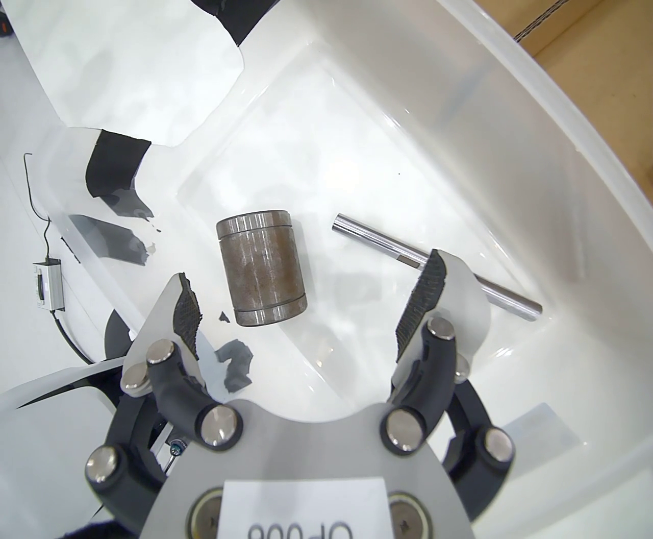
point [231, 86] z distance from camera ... 198 millimeters.
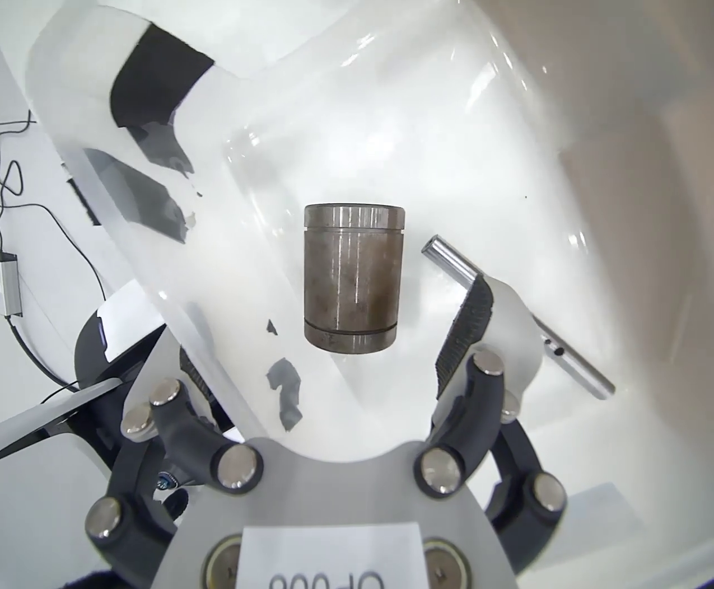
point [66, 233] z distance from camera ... 945 millimeters.
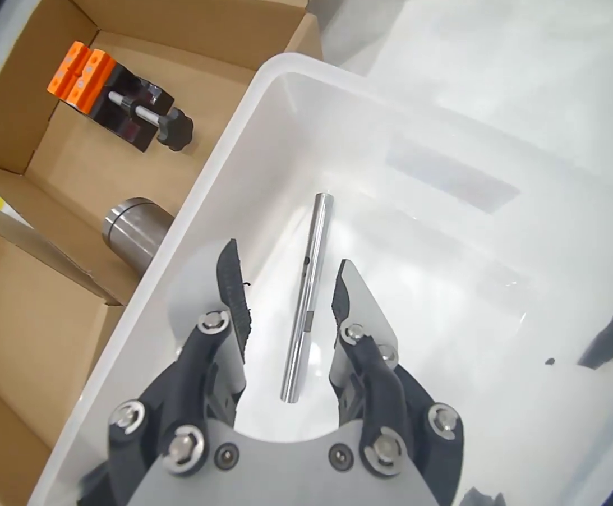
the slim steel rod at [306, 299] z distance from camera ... 196 millimeters.
